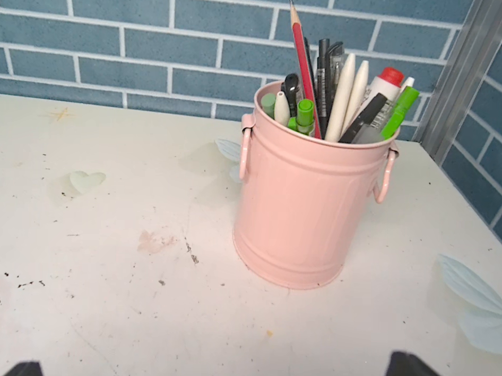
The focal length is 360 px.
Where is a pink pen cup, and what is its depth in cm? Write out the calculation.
Position in the image: (309, 179)
Edges: (240, 164), (358, 222)
Span in pixels = sqrt((358 - 240)^2 + (222 - 164)^2) = 131 px
Real span ≈ 8.9 cm
Depth = focal length * real span / span in pixels = 360 * 8.9 / 131 = 24.5 cm
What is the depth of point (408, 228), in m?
0.342
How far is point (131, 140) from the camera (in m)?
0.418
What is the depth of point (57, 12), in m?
0.464
